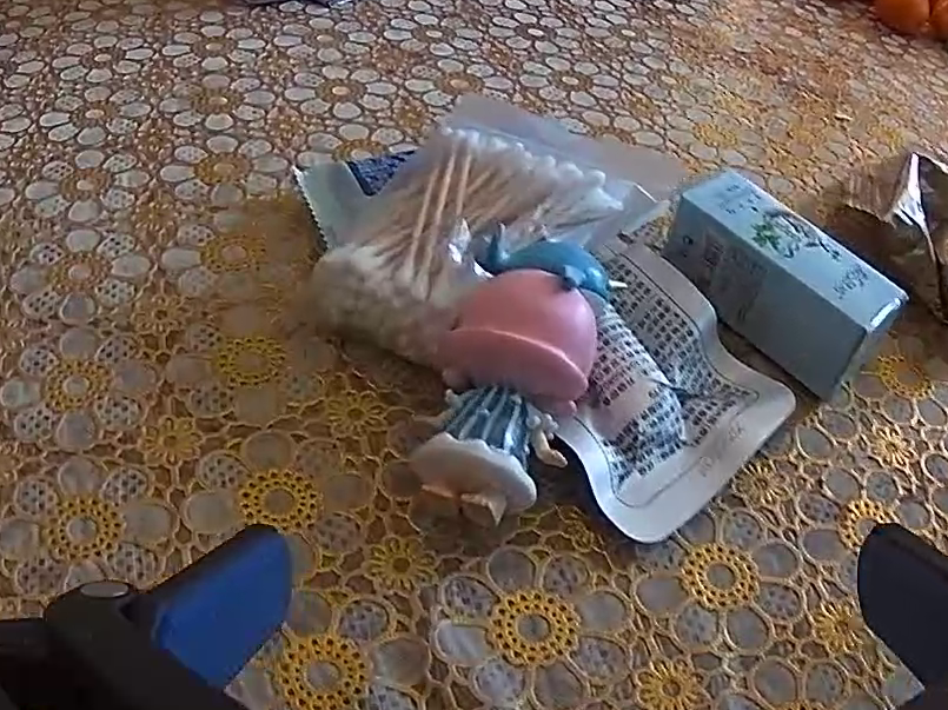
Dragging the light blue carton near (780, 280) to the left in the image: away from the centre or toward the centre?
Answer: toward the centre
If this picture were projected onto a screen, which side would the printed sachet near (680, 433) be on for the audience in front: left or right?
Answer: right
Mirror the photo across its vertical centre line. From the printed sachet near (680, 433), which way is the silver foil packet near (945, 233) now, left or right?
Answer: left
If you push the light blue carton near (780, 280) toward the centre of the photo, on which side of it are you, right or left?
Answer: right
